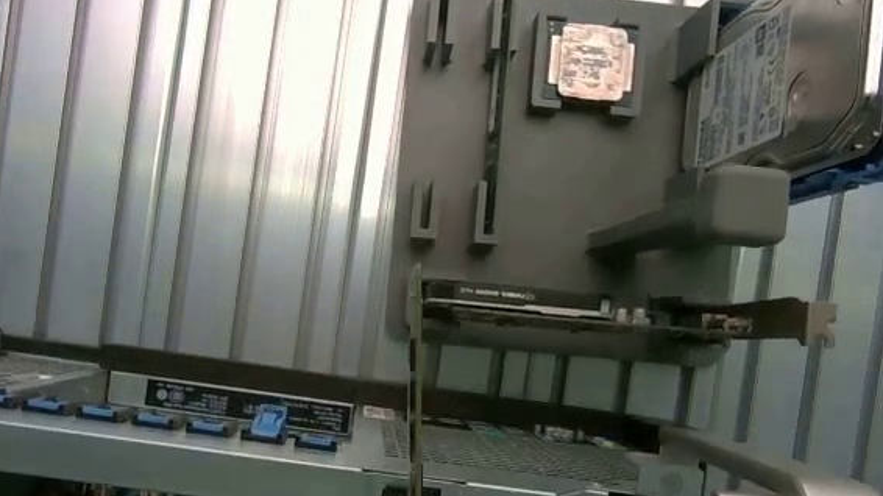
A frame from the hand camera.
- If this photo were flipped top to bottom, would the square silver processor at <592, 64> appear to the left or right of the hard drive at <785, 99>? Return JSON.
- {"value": "left"}
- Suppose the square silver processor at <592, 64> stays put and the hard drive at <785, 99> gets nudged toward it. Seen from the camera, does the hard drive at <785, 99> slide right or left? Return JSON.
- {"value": "left"}
